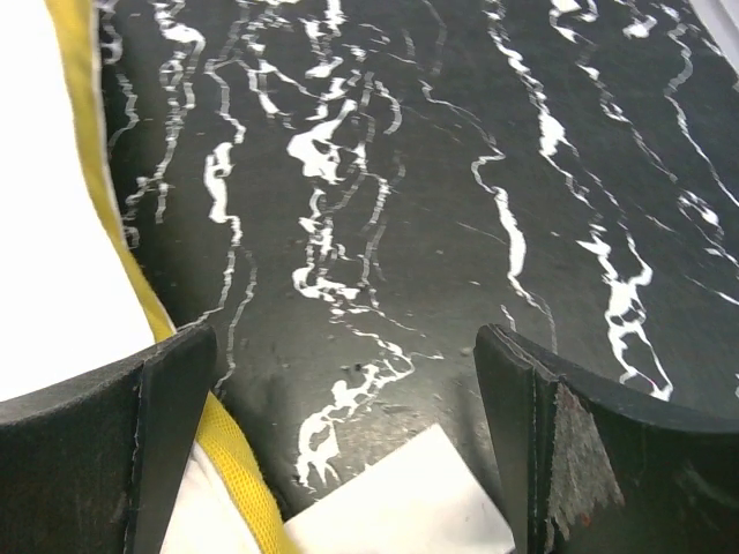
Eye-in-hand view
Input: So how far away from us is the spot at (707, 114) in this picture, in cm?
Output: approximately 23.7cm
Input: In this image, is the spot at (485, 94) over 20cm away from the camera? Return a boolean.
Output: true
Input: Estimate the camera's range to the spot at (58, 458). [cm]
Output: approximately 7.2cm
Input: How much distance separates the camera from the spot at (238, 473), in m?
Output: approximately 0.146m
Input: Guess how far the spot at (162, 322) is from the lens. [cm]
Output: approximately 16.6cm
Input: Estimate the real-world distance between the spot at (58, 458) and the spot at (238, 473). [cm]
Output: approximately 8.2cm
